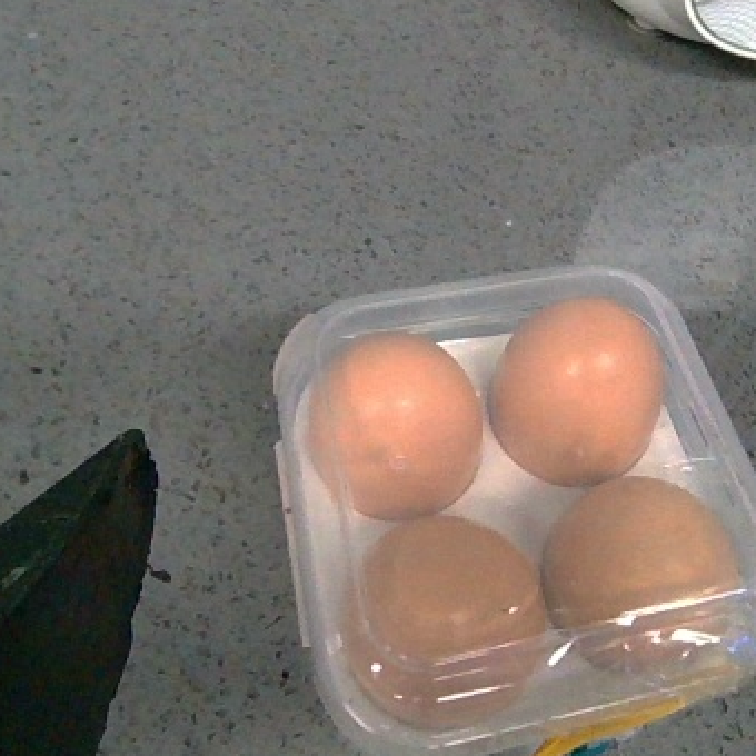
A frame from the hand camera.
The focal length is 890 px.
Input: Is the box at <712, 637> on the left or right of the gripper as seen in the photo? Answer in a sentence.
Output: Pretty sure it's right.
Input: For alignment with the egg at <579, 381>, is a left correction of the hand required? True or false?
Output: false
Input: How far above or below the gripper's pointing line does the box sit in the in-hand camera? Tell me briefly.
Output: Roughly 7.7 centimetres down.
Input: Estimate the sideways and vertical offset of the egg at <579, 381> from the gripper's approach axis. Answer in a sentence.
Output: Shift 2.4 centimetres right and 5.4 centimetres down.
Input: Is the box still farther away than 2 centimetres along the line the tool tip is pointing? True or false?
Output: true
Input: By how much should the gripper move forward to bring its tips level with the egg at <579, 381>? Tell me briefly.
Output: Around 8.9 centimetres forward.
